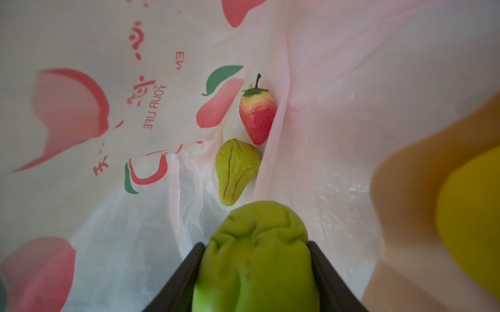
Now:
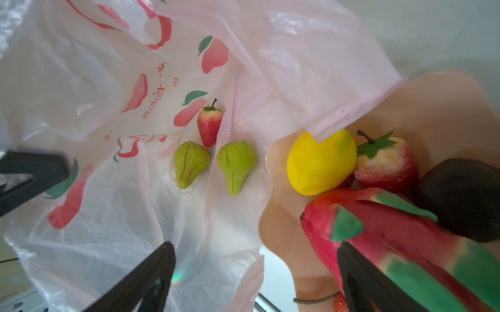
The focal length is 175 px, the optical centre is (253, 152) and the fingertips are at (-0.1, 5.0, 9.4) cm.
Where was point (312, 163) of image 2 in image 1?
out of view
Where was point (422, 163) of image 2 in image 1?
out of view
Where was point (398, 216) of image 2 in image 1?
out of view
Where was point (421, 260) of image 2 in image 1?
out of view
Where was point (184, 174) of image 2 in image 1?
[228, 187]
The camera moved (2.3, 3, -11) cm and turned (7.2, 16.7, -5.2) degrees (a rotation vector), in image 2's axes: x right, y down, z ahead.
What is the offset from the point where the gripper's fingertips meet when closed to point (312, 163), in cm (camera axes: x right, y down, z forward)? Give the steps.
In image 1: out of view, so can't triangulate
Depth by eye ~ 17.0 cm
Right of the camera = (x - centre x) * depth / focal length = (312 - 253) * 17.0 / 175 = 5.7 cm
Down from the camera = (y - centre y) * depth / focal length = (163 - 152) * 17.0 / 175 = 1.1 cm
From the fingertips = (right, down, depth) - fingertips = (5.7, 1.1, 17.0) - (-0.1, 5.0, 9.4) = (5.8, -3.9, 7.6) cm
Between the fingers? no
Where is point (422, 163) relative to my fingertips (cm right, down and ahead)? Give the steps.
In image 1: out of view, so can't triangulate
Depth by eye ~ 17.9 cm
Right of the camera = (x - centre x) * depth / focal length = (422 - 253) * 17.9 / 175 = 17.3 cm
Down from the camera = (y - centre y) * depth / focal length = (163 - 152) * 17.9 / 175 = 1.1 cm
From the fingertips = (right, down, depth) - fingertips = (17.3, 1.1, 17.9) - (-0.1, 5.0, 9.4) = (17.4, -3.9, 8.5) cm
Between the fingers? no
